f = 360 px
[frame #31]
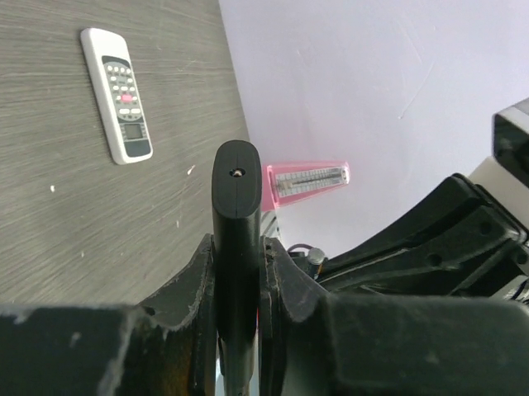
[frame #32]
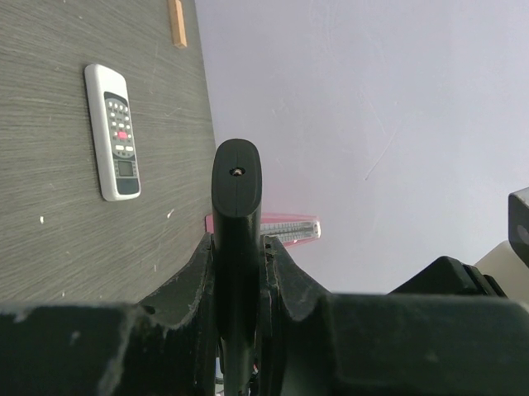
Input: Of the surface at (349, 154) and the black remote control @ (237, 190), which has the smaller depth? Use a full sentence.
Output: Of the surface at (349, 154) and the black remote control @ (237, 190), the camera is closer to the black remote control @ (237, 190).
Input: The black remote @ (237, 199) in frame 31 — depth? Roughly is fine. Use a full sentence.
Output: The camera is separated from the black remote @ (237, 199) in frame 31 by 99 mm.
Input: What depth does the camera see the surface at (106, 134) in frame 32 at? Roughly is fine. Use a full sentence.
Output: From where the picture was taken, the surface at (106, 134) in frame 32 is about 334 mm away.
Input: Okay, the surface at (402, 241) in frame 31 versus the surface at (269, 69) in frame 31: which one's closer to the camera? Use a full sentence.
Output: Of the surface at (402, 241) in frame 31 and the surface at (269, 69) in frame 31, the lower depth value goes to the surface at (402, 241) in frame 31.
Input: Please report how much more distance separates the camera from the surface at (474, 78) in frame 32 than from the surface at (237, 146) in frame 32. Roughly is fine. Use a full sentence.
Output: The offset in depth of the surface at (474, 78) in frame 32 relative to the surface at (237, 146) in frame 32 is 603 mm.
